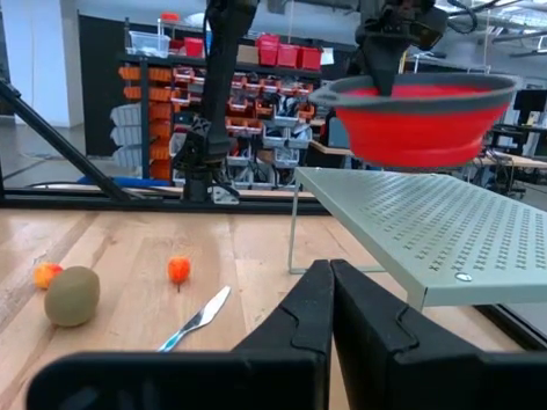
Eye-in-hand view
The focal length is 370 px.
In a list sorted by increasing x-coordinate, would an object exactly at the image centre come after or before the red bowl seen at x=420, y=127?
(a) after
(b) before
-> b
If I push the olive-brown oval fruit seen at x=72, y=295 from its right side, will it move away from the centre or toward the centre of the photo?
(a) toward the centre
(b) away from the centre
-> b
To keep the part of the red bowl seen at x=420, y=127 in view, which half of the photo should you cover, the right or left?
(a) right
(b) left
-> b
